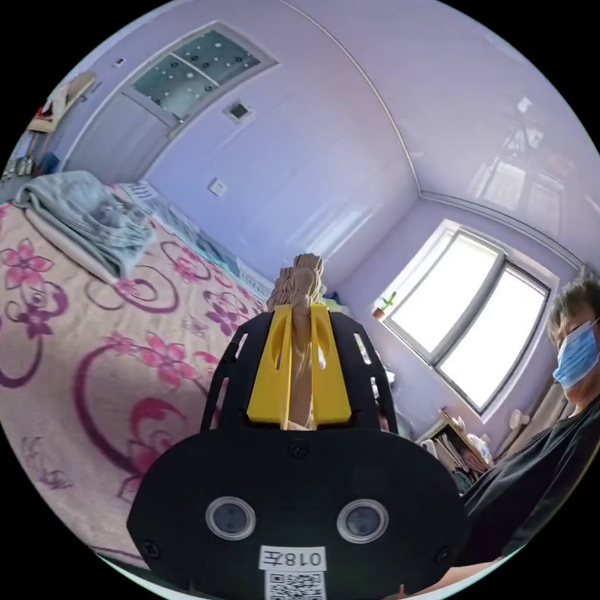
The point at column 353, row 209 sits 209 centimeters from the camera.
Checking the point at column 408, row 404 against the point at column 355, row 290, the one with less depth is the point at column 408, row 404.
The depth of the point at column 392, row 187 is 215 centimeters.
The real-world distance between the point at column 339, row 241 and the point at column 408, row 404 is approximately 200 centimeters.
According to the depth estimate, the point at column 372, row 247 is 253 centimeters from the camera.
